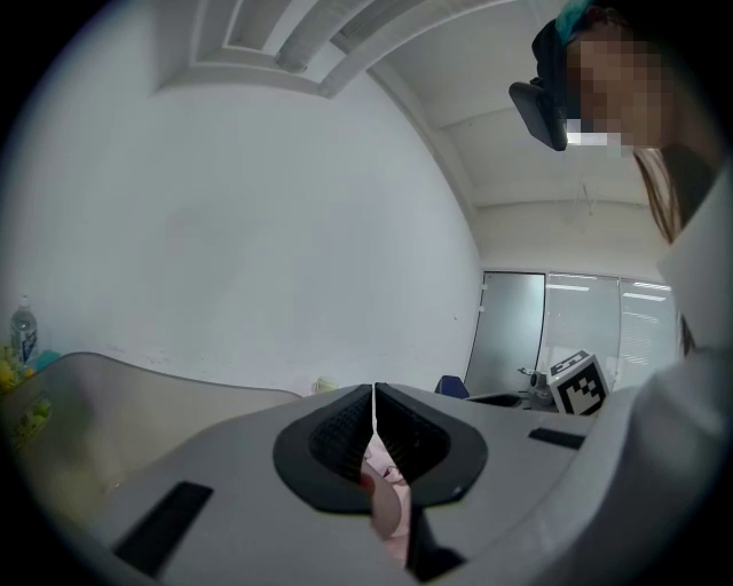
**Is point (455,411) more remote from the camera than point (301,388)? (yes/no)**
no

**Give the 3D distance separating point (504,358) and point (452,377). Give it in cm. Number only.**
114.2

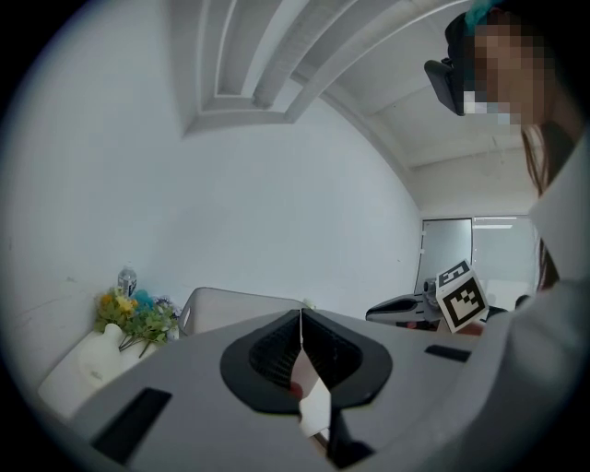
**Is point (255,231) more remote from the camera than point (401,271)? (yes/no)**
no

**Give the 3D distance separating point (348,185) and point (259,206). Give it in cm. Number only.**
74.5

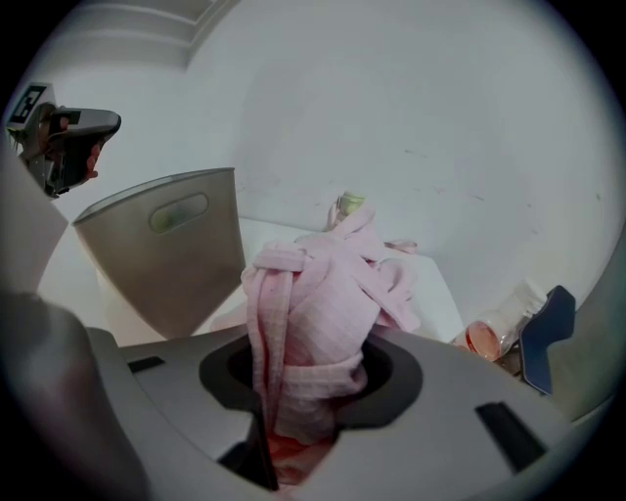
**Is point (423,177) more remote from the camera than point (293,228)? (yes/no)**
no

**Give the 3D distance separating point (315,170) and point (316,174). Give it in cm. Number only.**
1.3

